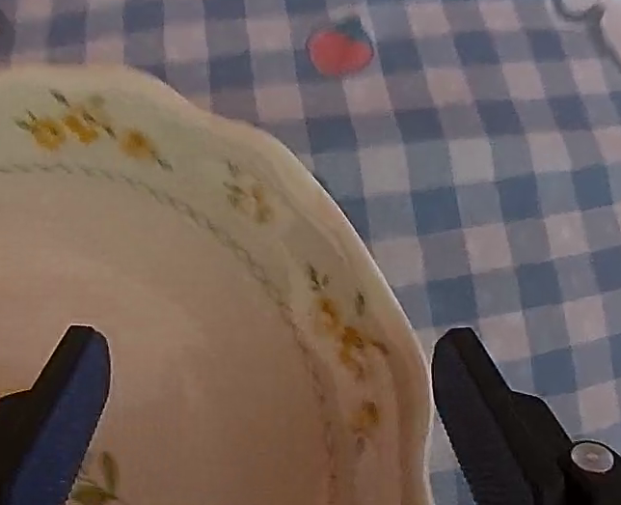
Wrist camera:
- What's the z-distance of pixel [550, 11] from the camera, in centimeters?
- Approx. 20.5 cm.
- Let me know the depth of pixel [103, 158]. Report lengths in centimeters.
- Approx. 15.9 cm.
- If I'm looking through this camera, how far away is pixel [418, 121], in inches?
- Approx. 7.5 in.
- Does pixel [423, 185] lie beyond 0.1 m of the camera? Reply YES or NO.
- YES.
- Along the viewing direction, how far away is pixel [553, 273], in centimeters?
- Approx. 18.1 cm.
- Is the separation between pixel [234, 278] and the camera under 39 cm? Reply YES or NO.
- YES.
